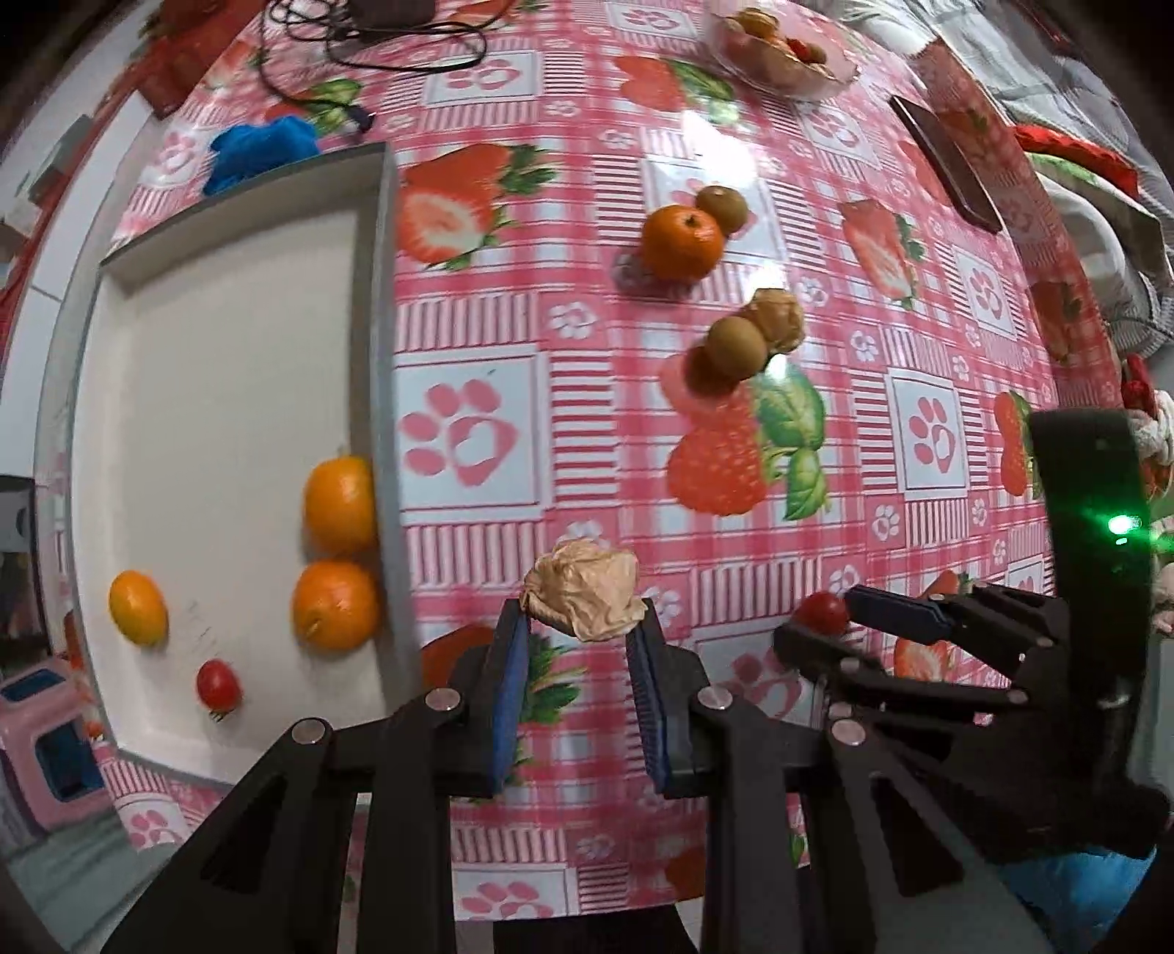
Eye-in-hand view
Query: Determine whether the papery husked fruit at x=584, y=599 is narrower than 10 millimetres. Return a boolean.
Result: false
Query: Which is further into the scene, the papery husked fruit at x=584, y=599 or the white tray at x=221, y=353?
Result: Looks like the white tray.
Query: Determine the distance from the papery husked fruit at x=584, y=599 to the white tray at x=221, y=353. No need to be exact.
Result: Best guess: 21 centimetres.
